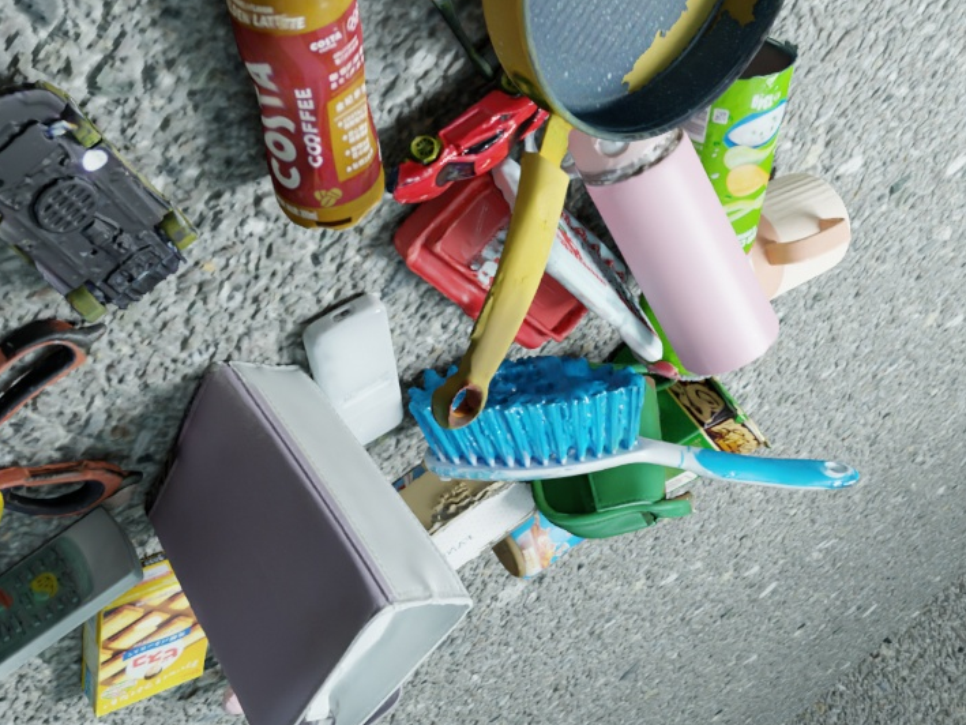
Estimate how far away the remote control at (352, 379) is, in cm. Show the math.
Edges: (340, 303), (373, 441)
Physical span across the line of sight ≈ 9.3 cm
Span in the image = √((373 - 340)² + (441 - 303)²) = 142 px
Focal length ≈ 1250 px
Depth = focal length × physical span / span in the image = 1250 × 9.3 / 142 = 81.9 cm
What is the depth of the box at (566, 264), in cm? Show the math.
Edges: (460, 183), (650, 363)
Physical span across the line of sight ≈ 16.5 cm
Span in the image = √((650 - 460)² + (363 - 183)²) = 262 px
Depth = focal length × physical span / span in the image = 1250 × 16.5 / 262 = 78.7 cm
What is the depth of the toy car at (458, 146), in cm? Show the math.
Edges: (391, 195), (537, 104)
Physical span across the line of sight ≈ 9.5 cm
Span in the image = √((537 - 391)² + (195 - 104)²) = 172 px
Depth = focal length × physical span / span in the image = 1250 × 9.5 / 172 = 69.0 cm
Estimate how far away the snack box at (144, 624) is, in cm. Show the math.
Edges: (83, 689), (203, 629)
Physical span across the line of sight ≈ 9.5 cm
Span in the image = √((203 - 83)² + (689 - 629)²) = 134 px
Depth = focal length × physical span / span in the image = 1250 × 9.5 / 134 = 88.6 cm
